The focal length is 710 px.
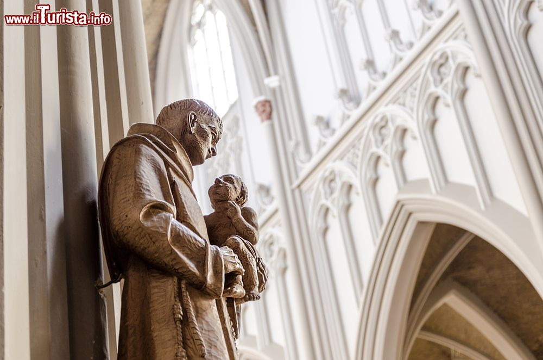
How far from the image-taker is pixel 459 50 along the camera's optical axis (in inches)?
236

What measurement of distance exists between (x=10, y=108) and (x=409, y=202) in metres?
5.36

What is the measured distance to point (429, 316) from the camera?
10.5 meters

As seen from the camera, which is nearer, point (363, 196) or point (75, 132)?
point (75, 132)

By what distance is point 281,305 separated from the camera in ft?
27.4

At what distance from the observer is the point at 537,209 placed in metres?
4.97

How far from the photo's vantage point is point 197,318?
1467mm

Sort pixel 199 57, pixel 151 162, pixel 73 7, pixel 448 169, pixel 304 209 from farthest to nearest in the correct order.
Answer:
pixel 199 57, pixel 304 209, pixel 448 169, pixel 73 7, pixel 151 162

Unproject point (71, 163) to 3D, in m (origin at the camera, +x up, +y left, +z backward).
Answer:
(0.04, 0.50, -1.77)

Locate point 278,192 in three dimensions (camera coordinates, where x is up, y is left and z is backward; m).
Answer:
(-0.15, -0.08, -8.52)

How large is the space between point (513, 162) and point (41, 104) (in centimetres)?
415

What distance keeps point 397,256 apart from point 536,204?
6.59ft

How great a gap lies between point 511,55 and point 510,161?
2.65ft

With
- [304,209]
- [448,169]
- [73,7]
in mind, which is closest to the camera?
[73,7]

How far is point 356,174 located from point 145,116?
5.15 metres

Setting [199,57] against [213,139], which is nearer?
[213,139]

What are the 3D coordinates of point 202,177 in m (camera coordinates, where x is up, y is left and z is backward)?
(0.04, 1.13, -11.65)

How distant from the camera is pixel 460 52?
236 inches

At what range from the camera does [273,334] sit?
872 centimetres

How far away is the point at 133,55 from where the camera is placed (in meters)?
2.34

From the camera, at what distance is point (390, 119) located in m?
6.84

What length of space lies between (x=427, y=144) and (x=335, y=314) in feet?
6.92

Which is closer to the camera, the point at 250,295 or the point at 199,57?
the point at 250,295
